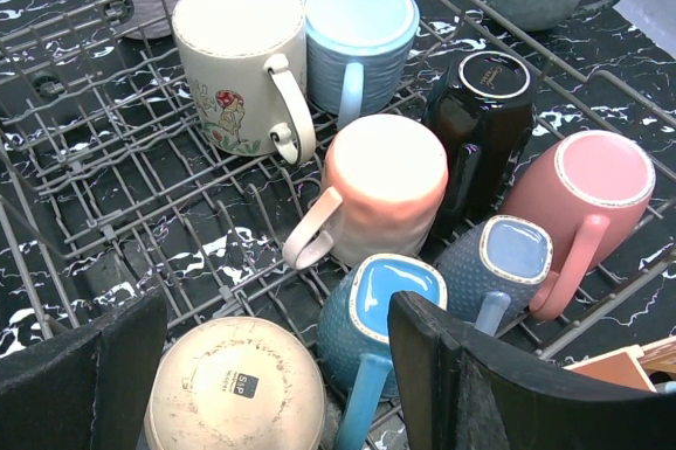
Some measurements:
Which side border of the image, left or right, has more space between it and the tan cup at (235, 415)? right
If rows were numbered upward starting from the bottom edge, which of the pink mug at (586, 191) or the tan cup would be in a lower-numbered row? the tan cup
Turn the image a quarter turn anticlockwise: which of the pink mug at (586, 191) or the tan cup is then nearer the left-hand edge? the pink mug
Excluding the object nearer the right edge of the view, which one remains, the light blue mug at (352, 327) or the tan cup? the tan cup
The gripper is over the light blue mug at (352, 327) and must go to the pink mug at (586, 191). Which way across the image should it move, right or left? right
